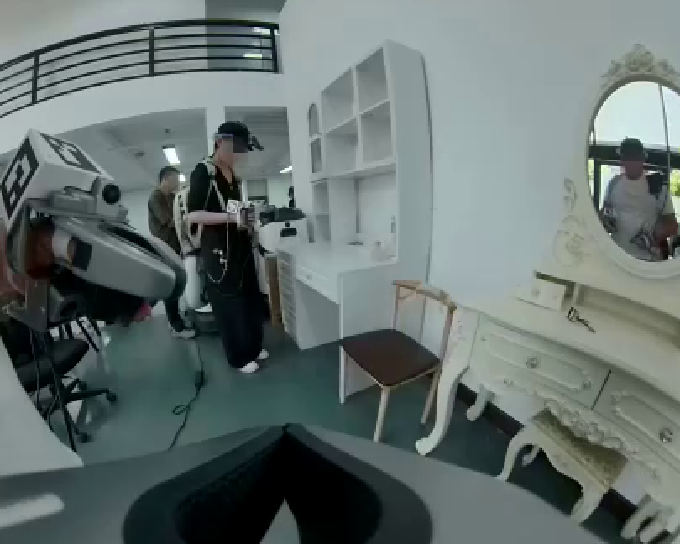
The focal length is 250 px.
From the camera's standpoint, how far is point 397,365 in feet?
3.591

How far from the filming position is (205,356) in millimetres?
1753

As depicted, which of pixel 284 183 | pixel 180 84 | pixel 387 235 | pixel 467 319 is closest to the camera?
pixel 467 319

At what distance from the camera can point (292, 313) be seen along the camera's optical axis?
76.00 inches

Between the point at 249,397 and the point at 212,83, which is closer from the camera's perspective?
the point at 249,397

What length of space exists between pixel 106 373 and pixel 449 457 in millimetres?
2434

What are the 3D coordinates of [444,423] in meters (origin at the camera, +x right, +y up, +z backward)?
(0.460, -0.614, -0.936)

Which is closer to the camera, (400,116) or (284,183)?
(400,116)

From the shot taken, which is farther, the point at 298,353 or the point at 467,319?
the point at 298,353

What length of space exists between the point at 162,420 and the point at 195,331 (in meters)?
1.153

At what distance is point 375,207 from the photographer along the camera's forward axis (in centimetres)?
189.1

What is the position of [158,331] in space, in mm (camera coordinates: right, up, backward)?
(-1856, -578, -2131)

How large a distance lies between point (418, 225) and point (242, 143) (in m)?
1.115

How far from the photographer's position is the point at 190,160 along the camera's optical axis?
3.859 metres

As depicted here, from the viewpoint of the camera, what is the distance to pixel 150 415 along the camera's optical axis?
3.546 feet

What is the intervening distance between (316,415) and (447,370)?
0.763 m

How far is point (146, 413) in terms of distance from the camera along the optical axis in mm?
1085

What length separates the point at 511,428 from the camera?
3.617 feet

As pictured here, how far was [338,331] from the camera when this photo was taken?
2.056 m

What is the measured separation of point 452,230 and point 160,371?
219.2 centimetres

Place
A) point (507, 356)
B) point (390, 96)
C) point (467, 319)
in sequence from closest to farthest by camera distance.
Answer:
1. point (507, 356)
2. point (467, 319)
3. point (390, 96)

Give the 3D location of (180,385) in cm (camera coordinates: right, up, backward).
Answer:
(-108.0, -76.5, -139.4)

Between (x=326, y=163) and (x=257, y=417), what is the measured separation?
1.755 metres
